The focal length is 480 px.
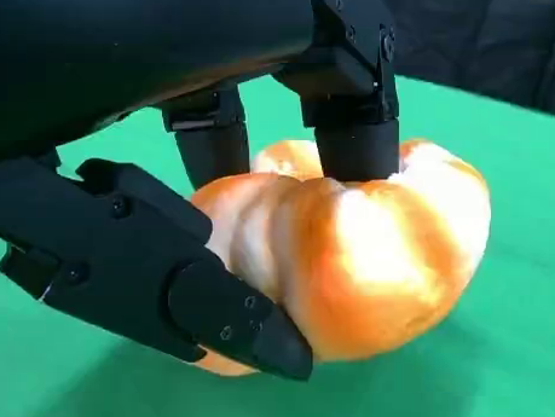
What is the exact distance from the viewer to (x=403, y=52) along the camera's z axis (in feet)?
3.213

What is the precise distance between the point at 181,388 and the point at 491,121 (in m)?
0.371

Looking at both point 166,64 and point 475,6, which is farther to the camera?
point 475,6

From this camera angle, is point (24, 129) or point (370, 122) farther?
point (370, 122)

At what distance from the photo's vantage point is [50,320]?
0.193 m

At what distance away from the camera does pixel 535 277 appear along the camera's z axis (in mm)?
224

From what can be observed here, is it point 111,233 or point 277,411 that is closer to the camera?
point 111,233

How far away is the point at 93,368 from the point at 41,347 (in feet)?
0.075

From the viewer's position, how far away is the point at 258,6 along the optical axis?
0.250 ft

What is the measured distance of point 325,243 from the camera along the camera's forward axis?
0.115m

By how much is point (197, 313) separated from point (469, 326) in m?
0.140

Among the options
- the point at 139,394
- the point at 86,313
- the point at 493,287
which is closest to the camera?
the point at 86,313

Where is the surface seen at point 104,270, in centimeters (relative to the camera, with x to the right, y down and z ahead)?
(-2.9, 1.0, 8.5)

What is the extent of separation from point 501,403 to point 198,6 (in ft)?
0.532

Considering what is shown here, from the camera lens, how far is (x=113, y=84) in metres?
0.063

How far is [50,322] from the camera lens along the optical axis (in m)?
0.193

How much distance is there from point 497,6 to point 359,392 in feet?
2.952

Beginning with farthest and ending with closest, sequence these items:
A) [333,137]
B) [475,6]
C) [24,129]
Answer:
[475,6] → [333,137] → [24,129]

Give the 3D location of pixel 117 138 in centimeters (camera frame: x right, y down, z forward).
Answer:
(-11.6, -5.2, 35.9)

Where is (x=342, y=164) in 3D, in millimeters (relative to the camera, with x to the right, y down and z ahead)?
(19, -13, 139)

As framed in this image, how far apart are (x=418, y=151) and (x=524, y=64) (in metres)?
0.870

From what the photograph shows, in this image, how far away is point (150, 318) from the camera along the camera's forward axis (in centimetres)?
9.1

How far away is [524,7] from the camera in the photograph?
2.690 ft
